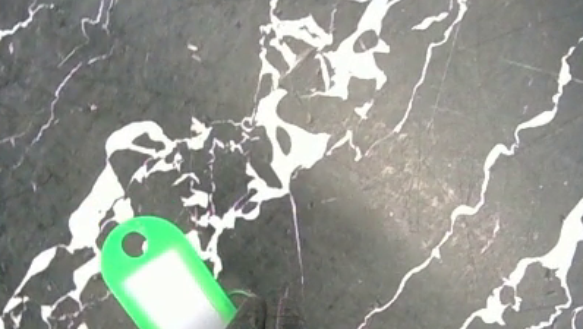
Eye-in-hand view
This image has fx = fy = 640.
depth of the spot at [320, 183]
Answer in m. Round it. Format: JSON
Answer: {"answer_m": 0.22}
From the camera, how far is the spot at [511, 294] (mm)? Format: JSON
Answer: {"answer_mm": 216}
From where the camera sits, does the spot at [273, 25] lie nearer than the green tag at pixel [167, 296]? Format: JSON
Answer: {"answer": false}
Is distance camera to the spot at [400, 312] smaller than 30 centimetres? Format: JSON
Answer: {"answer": true}
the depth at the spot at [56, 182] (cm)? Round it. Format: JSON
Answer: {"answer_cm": 22}
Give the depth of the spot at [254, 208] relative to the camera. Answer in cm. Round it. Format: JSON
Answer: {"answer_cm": 22}
